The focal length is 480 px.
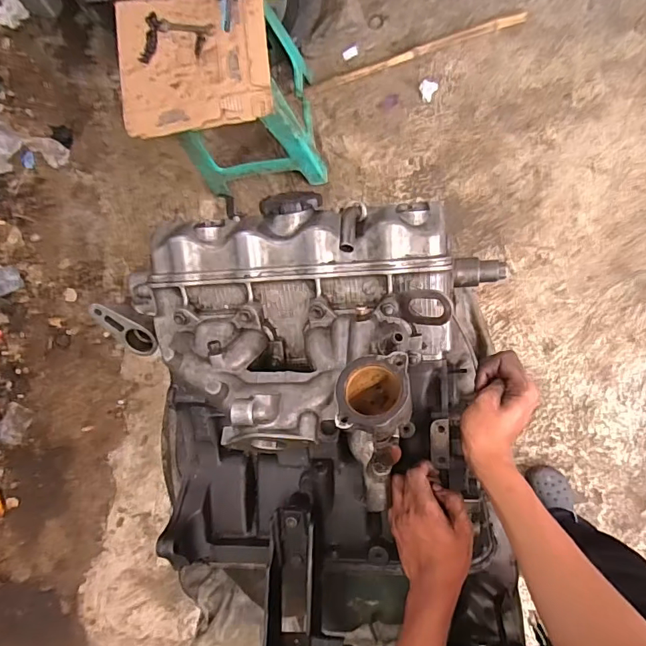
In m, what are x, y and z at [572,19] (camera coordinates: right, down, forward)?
(0.643, -0.764, 1.276)

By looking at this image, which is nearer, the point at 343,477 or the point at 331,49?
the point at 343,477

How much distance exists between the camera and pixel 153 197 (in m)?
1.49

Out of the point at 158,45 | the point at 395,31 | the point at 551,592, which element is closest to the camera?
the point at 551,592

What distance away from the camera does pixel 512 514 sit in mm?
411

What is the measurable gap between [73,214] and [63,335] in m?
0.35

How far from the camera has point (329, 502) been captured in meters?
0.52

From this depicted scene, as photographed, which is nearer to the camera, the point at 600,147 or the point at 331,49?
the point at 600,147

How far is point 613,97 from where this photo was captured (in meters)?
1.23

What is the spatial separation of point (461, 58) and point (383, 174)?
34.8 cm

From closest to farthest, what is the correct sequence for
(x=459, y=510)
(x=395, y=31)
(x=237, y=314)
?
(x=459, y=510), (x=237, y=314), (x=395, y=31)

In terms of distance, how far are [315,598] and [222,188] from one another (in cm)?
112.4

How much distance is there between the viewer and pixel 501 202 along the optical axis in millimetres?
1247

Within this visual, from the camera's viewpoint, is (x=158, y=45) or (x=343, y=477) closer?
(x=343, y=477)

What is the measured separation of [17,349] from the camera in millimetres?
1458

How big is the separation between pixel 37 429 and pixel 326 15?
1373 mm

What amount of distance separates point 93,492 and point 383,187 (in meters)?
1.20

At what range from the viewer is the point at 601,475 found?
3.571 ft

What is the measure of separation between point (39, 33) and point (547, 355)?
1.74 metres

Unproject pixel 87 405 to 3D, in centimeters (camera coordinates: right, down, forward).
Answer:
(-66.7, 24.6, 141.2)

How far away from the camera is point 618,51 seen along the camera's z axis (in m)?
1.24

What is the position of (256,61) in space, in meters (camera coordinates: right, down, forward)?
(-0.115, -0.467, 0.950)

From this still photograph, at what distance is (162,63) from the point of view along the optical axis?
99.4cm
